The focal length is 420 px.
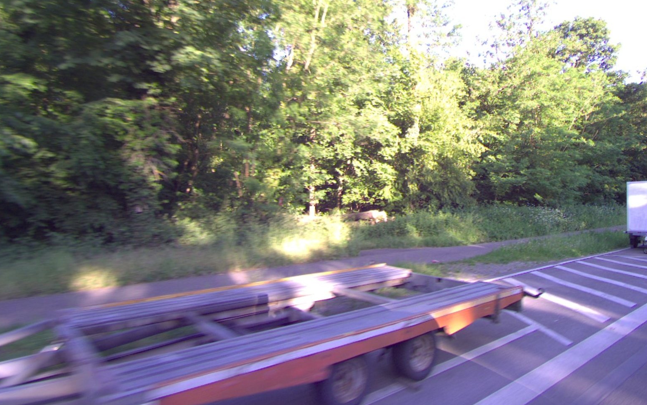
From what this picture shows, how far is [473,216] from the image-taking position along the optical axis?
16629 millimetres

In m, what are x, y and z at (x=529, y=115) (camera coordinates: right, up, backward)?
(13.12, 5.31, -25.92)

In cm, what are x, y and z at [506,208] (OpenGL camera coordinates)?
(824, -27, -1840)

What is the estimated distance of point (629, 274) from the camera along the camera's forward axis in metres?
8.06

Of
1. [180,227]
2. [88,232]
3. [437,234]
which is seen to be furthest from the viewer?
[437,234]

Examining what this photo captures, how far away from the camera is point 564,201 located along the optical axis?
2106 cm

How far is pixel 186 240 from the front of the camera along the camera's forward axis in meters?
10.7

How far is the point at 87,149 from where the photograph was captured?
352 inches

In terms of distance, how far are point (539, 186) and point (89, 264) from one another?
20.4 metres

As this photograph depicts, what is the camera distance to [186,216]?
41.7 ft

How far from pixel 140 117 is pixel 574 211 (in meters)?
20.2

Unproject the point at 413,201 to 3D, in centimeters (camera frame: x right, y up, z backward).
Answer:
(440, 4, -2017)

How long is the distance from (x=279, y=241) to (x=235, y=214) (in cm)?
208

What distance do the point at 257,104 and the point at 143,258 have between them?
4676 millimetres

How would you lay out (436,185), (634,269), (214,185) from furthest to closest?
1. (436,185)
2. (214,185)
3. (634,269)

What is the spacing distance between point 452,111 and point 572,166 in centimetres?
1003

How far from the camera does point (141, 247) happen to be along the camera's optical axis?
9.42 metres

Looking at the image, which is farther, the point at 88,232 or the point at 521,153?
the point at 521,153

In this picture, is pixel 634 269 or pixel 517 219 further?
pixel 517 219

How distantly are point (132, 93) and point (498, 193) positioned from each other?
1792cm

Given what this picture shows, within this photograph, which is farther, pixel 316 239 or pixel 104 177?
pixel 316 239

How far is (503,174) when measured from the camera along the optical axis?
23.8 meters

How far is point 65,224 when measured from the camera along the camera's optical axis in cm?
978
